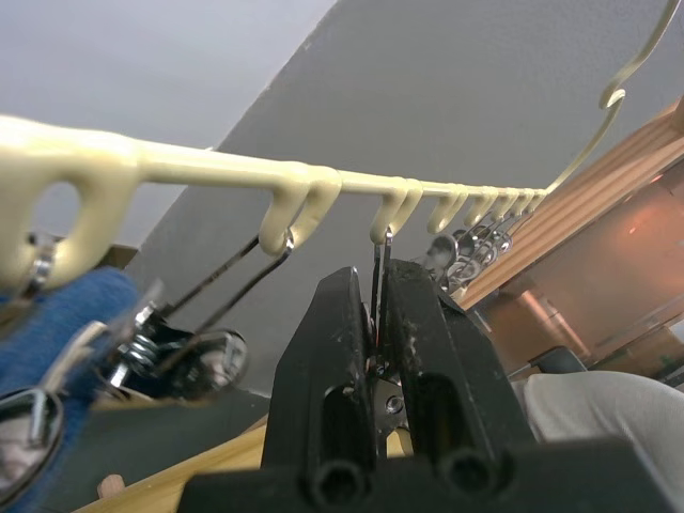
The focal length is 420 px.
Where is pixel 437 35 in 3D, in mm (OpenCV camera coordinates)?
(144, -327, 639)

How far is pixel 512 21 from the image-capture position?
56.3 centimetres

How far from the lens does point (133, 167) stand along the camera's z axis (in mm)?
65

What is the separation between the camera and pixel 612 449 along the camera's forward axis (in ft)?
0.174

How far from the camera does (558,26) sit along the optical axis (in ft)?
1.725

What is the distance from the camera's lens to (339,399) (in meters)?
0.066

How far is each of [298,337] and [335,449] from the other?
21mm

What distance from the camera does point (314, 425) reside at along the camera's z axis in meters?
0.064

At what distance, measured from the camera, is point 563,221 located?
1.391 feet

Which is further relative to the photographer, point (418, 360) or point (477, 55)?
point (477, 55)

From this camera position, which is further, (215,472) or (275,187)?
(275,187)

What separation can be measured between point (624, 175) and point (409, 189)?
395mm

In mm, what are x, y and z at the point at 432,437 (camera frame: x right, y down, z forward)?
(14, 29, 65)

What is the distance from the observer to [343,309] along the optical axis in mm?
83

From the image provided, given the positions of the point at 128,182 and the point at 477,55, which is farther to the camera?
the point at 477,55

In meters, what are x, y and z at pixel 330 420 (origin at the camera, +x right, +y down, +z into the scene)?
(-0.002, 0.026, 0.065)

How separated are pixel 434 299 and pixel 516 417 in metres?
0.024

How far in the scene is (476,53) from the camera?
60.8 cm

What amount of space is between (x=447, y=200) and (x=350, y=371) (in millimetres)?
94

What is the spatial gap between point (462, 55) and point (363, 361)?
64.9cm

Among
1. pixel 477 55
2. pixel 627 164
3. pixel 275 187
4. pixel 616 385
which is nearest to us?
pixel 275 187

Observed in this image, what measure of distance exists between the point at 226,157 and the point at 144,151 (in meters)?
0.014

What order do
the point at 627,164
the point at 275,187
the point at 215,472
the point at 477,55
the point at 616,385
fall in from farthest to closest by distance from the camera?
the point at 616,385 > the point at 477,55 > the point at 627,164 > the point at 275,187 > the point at 215,472
